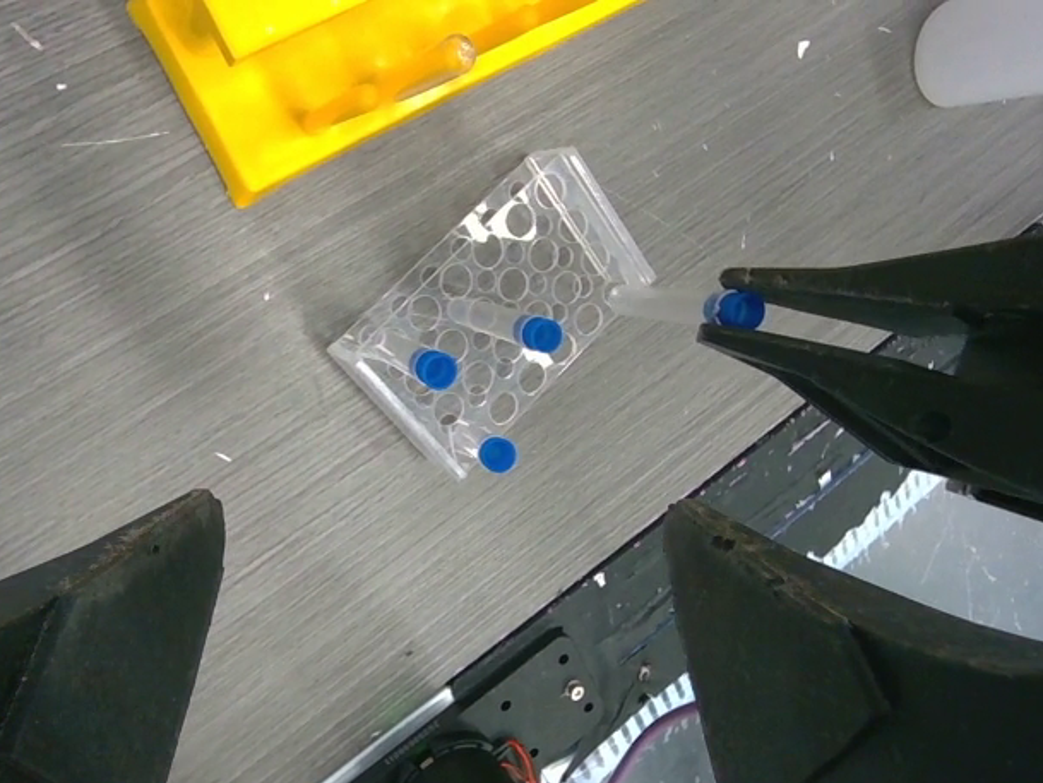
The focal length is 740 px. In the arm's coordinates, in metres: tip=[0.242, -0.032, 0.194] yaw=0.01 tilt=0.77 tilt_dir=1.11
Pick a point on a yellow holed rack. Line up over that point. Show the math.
Yellow holed rack: at (300, 76)
Where the gripper would land: (272, 378)
Error right in the image: about 0.012 m
Error up in the image: about 0.117 m
Image right, in the arm's axes = (cos(yaw), sin(yaw)) = (cos(0.01), sin(0.01)) = (1.000, 0.010)
Image up, in the arm's axes = (-sin(yaw), cos(yaw)) = (-0.010, 1.000)
Move = error right * image right + error up * image up = 0.012 * (1.000, 0.010) + 0.117 * (-0.010, 1.000) = (0.011, 0.117) m
Goal = tip + move = (0.242, -0.032) + (0.011, 0.117) = (0.253, 0.085) m
Length of the move = sqrt(0.011^2 + 0.117^2) = 0.118 m
Lined up to begin with (within 0.02 m)? 0.118 >= 0.02, so no
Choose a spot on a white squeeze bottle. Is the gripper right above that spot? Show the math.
White squeeze bottle: at (1006, 50)
Where the gripper would land: (272, 378)
Error right in the image: about 0.385 m
Error up in the image: about 0.158 m
Image right, in the arm's axes = (cos(yaw), sin(yaw)) = (cos(0.01), sin(0.01)) = (1.000, 0.010)
Image up, in the arm's axes = (-sin(yaw), cos(yaw)) = (-0.010, 1.000)
Move = error right * image right + error up * image up = 0.385 * (1.000, 0.010) + 0.158 * (-0.010, 1.000) = (0.383, 0.162) m
Goal = tip + move = (0.242, -0.032) + (0.383, 0.162) = (0.625, 0.130) m
Length of the move = sqrt(0.383^2 + 0.162^2) = 0.416 m
Lined up (within 0.02 m)? 0.416 >= 0.02, so no
